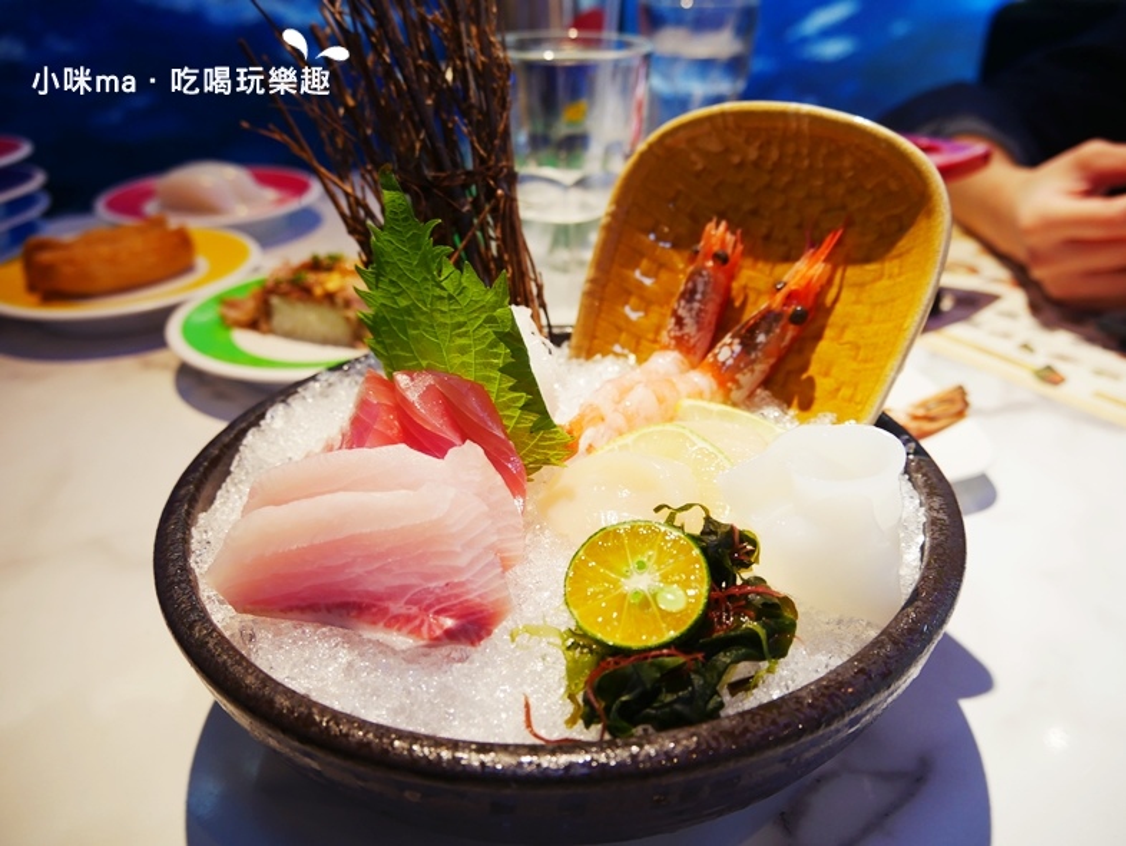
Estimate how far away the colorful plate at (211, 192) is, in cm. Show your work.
Opposite edges: (104, 191), (316, 198)
Physical size ≈ 14.8 cm
Apparent size = √((316 − 104)² + (198 − 191)²) = 212 px
Focal length ≈ 910 px
Distance = focal length × physical size / apparent size = 910 × 14.8 / 212 = 63.5 cm
